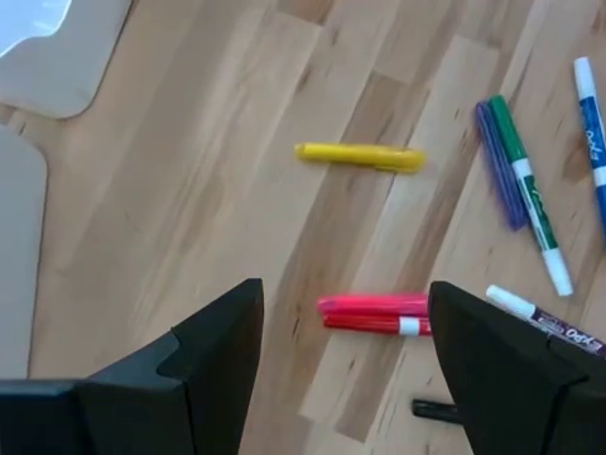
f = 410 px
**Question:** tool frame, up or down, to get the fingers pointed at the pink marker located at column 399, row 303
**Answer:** The gripper should go down.

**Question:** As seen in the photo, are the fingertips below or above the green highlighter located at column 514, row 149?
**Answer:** The fingertips appear below the green highlighter located at column 514, row 149 in the photo.

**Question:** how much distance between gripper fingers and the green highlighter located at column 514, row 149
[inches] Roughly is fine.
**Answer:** About 8 in.

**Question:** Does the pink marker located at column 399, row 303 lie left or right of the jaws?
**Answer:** Right.

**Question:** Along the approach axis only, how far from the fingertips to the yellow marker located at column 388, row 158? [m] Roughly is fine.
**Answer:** Roughly 0.17 m ahead of the tips.

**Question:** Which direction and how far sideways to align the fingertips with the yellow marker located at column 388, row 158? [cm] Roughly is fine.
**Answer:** 4 cm to the right or so.

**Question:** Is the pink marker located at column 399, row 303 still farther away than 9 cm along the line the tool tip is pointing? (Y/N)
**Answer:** Y

